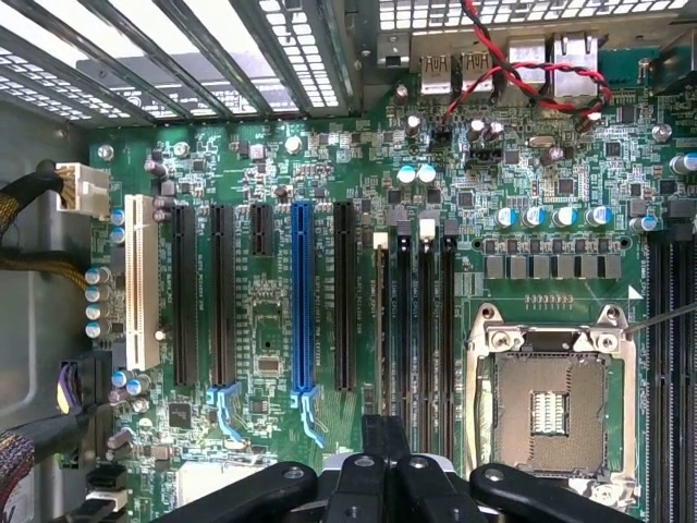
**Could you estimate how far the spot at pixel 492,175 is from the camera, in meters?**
Roughly 0.203 m.

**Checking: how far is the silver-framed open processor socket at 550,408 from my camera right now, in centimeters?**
20.0 cm, roughly.

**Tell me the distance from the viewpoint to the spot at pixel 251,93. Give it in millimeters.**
I'd say 184 mm.

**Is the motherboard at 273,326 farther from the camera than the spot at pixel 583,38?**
Yes

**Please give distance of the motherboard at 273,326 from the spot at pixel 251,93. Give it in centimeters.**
11.0 cm or so.

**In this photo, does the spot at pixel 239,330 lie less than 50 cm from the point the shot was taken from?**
Yes

